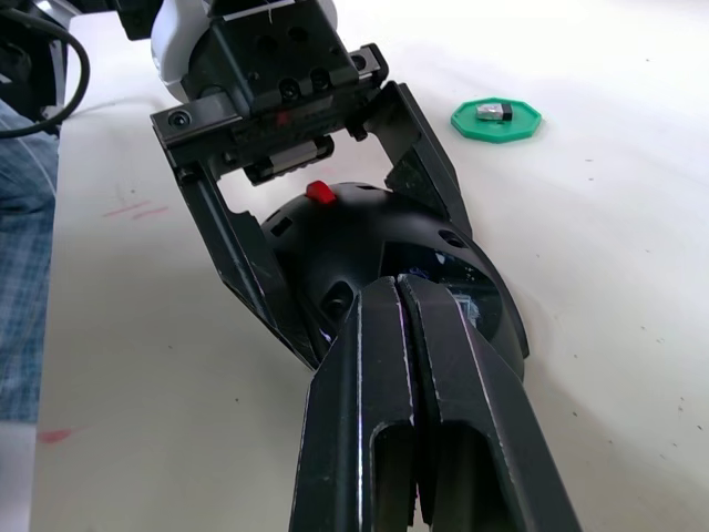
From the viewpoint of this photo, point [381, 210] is 138mm away.
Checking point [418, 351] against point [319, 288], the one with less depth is point [418, 351].
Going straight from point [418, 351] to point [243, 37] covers 106mm.
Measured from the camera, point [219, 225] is 126mm away.
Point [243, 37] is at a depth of 124mm.
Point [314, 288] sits 122mm from the camera.
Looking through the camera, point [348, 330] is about 71mm away.
